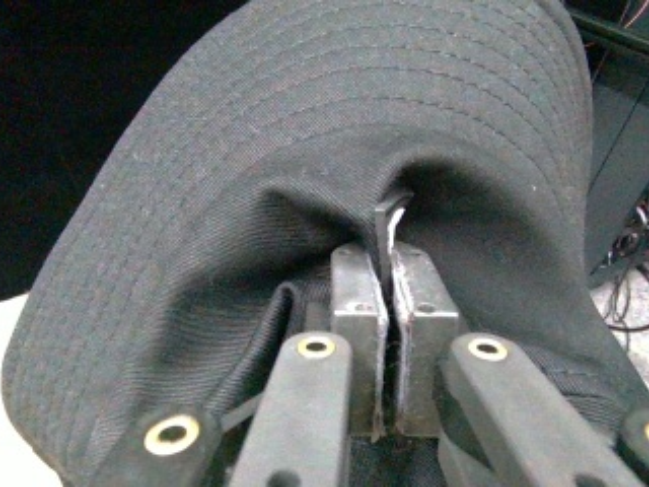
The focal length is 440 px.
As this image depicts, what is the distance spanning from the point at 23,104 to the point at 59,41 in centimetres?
14.0

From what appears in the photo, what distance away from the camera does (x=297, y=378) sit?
0.212 feet

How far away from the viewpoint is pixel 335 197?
9.0cm

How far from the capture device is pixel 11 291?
3.452ft

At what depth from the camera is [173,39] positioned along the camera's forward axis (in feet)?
2.879

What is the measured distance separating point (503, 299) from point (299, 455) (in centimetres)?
7.2

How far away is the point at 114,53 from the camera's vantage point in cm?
84.9

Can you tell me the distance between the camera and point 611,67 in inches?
41.56

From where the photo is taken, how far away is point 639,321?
1311mm

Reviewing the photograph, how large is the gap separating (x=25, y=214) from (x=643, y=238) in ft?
5.531

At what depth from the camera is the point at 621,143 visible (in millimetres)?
1096

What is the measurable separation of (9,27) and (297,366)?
95.6 cm

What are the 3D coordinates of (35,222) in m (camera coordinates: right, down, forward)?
(-0.638, -0.047, 0.978)

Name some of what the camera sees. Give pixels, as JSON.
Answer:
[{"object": "hat", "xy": [309, 173]}]

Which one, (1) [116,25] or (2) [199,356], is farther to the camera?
(1) [116,25]

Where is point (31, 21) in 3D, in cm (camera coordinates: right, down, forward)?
(-50.6, -38.4, 76.5)

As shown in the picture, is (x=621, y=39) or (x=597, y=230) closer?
(x=621, y=39)
